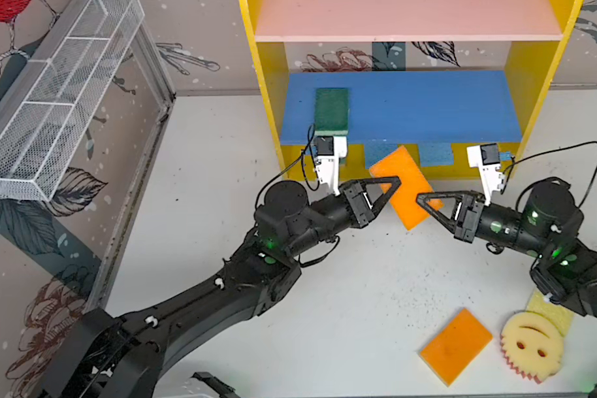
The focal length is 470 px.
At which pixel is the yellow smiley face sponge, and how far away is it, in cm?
(533, 344), 80.9 cm
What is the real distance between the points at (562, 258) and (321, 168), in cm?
36.4
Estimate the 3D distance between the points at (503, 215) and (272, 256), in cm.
33.5
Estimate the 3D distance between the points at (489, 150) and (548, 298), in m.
0.216
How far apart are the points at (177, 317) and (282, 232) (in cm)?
15.8
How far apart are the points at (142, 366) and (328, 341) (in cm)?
46.0
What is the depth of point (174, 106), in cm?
122.8
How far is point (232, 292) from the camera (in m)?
0.563
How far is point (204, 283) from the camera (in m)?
0.559
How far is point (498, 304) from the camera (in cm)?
88.0
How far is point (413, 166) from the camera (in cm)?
74.9
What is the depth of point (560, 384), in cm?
79.4
